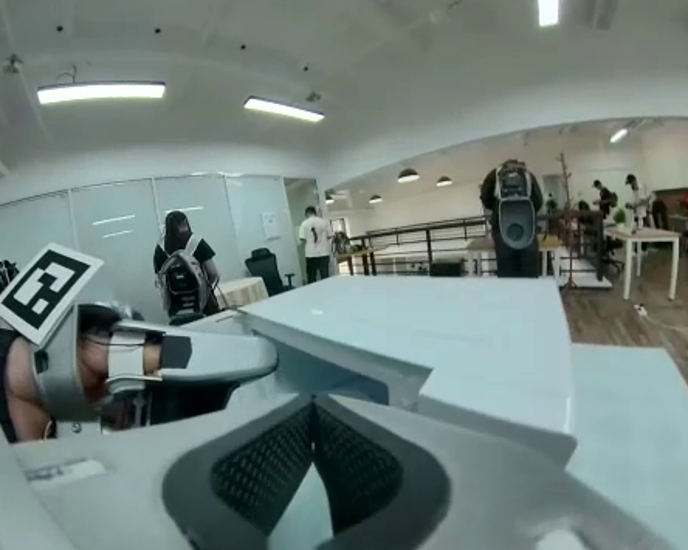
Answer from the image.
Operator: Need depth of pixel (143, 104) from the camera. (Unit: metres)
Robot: 2.064 m
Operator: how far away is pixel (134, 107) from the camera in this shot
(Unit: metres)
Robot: 2.003 m
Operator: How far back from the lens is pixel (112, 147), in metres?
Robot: 1.945 m
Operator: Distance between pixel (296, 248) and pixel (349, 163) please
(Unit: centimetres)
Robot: 191.6 cm
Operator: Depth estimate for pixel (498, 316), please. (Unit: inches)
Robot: 8.6 in
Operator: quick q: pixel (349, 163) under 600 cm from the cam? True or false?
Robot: True
